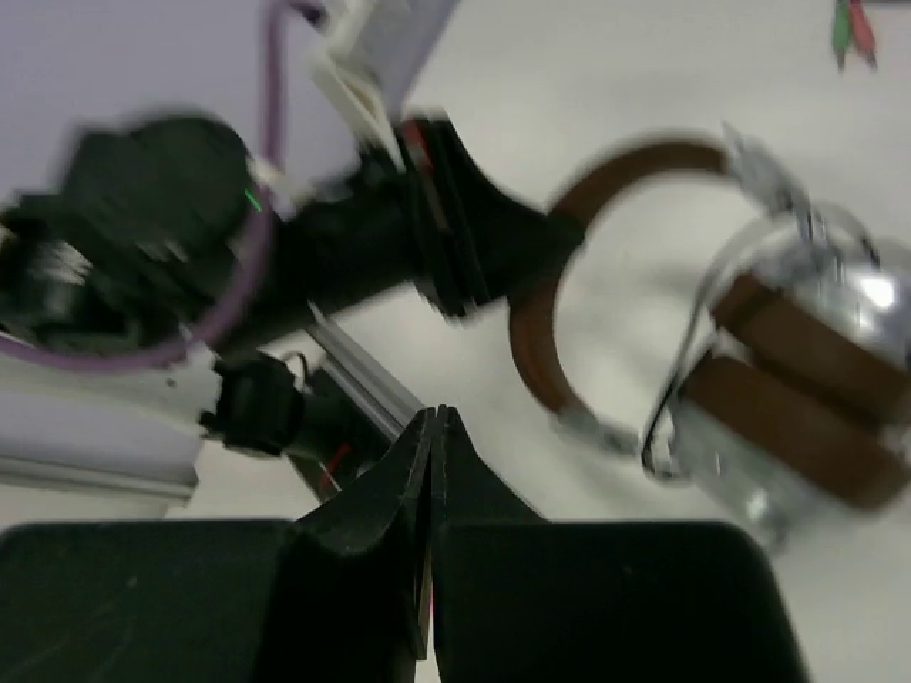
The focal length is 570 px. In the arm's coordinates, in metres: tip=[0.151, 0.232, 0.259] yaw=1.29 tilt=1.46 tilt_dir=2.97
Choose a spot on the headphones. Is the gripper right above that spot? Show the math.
Headphones: pixel (786, 413)
Going straight down, the gripper lands at: (756, 543)
Error right in the image ≈ 0.061 m
Error up in the image ≈ 0.011 m
Image right, in the arm's axes = (cos(yaw), sin(yaw)) = (cos(1.29), sin(1.29)) = (0.277, 0.961)
Image up, in the arm's axes = (-sin(yaw), cos(yaw)) = (-0.961, 0.277)
Move = error right × image right + error up × image up = 0.061 × (0.277, 0.961) + 0.011 × (-0.961, 0.277) = (0.006, 0.062) m
Goal = tip + move = (0.151, 0.232) + (0.006, 0.062) = (0.157, 0.294) m
Distance to move = √(0.006² + 0.062²) = 0.062 m
Lined up (within 0.02 m)? 0.062 ≥ 0.02, so no
